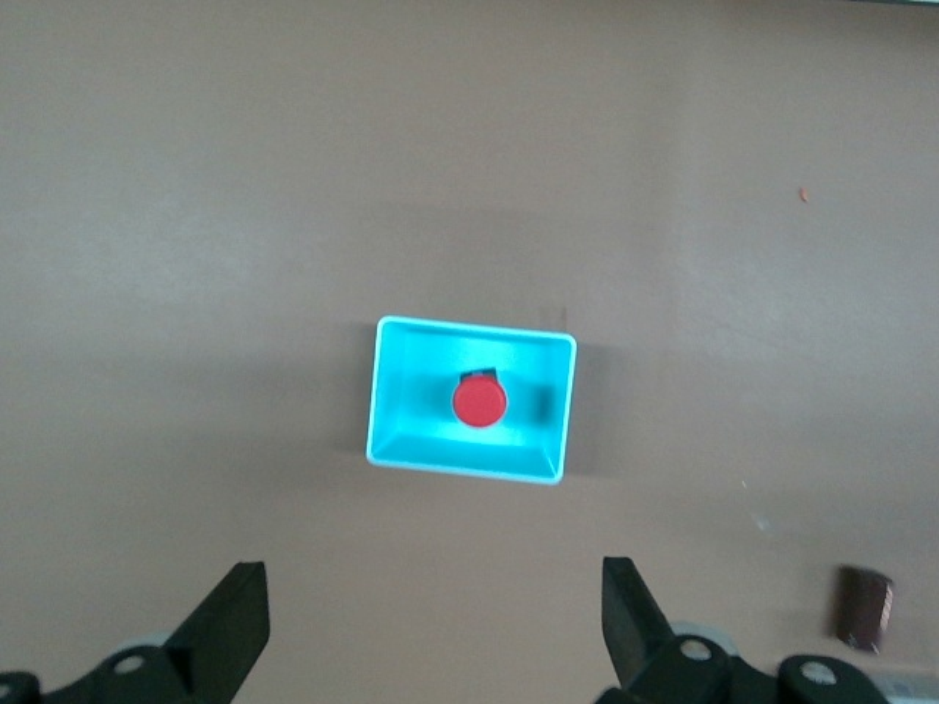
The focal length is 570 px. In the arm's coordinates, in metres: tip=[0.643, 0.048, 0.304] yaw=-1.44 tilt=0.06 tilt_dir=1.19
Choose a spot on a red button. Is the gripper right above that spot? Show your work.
Red button: at (480, 402)
Spot straight below the gripper: (478, 423)
Gap right in the image ≈ 0.002 m
Gap up in the image ≈ 0.015 m
Image right, in the arm's axes = (cos(yaw), sin(yaw)) = (cos(-1.44), sin(-1.44)) = (0.130, -0.991)
Image up, in the arm's axes = (-sin(yaw), cos(yaw)) = (0.991, 0.130)
Move = gap right * image right + gap up * image up = 0.002 * (0.130, -0.991) + 0.015 * (0.991, 0.130) = (0.015, 0.000) m
Goal = tip + move = (0.643, 0.048) + (0.015, 0.000) = (0.658, 0.048) m
Distance to move = sqrt(0.015^2 + 0.000^2) = 0.015 m
Lined up (within 0.02 m)? 0.015 < 0.02, so yes
